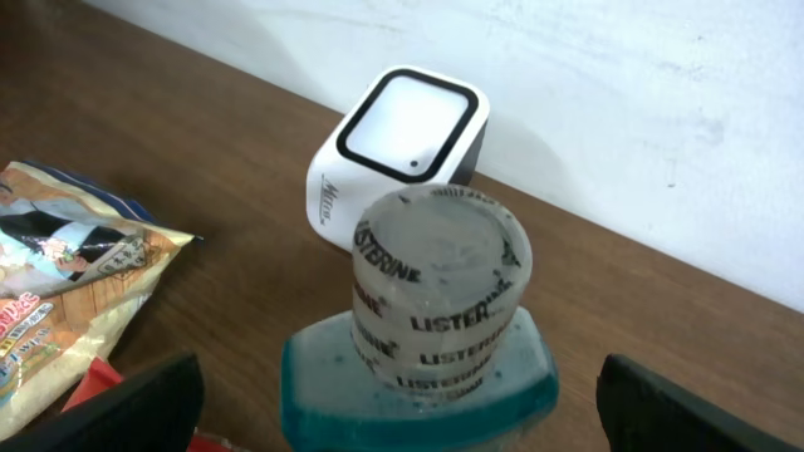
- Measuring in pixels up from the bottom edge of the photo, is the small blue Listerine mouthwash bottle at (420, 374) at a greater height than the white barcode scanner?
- No
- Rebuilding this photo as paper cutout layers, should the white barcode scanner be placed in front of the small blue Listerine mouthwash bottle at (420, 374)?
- No
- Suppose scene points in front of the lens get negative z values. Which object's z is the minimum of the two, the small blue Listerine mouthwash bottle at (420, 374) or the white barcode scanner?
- The white barcode scanner
